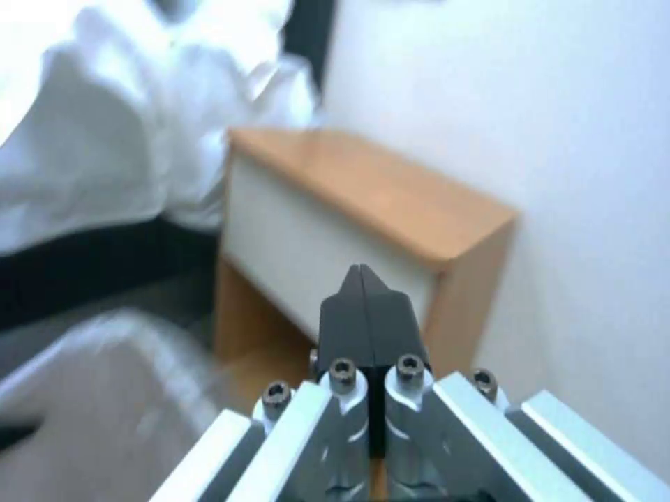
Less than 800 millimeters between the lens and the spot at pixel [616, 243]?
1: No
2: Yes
2
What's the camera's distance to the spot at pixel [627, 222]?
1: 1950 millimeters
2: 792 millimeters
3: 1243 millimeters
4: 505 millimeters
4
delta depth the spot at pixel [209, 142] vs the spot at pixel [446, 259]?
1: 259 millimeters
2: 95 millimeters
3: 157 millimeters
1
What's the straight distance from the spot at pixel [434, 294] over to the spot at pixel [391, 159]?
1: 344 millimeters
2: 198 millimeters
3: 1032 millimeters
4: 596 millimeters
1
